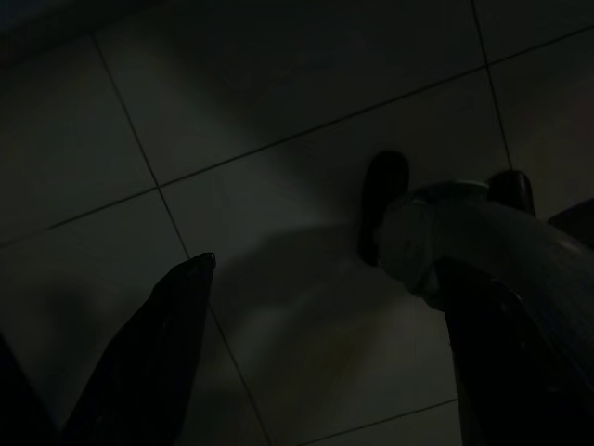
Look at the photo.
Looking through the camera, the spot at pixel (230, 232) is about 57.7 cm away.
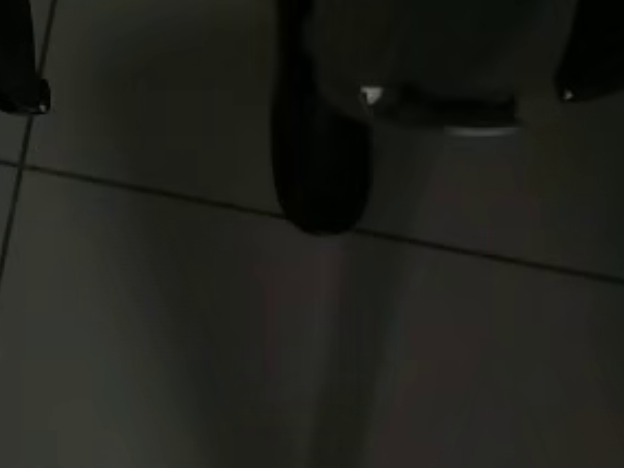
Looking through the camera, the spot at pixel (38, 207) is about 60.3 cm away.
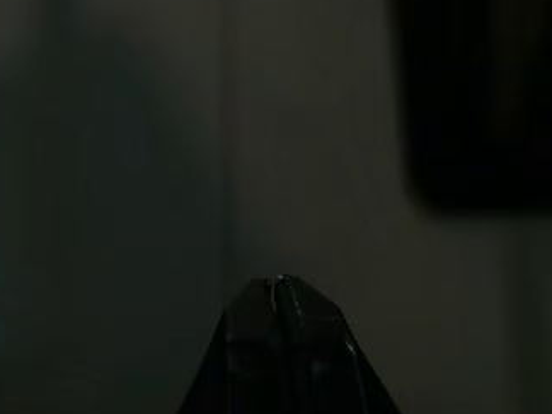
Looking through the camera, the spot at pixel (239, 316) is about 9.2 cm away.
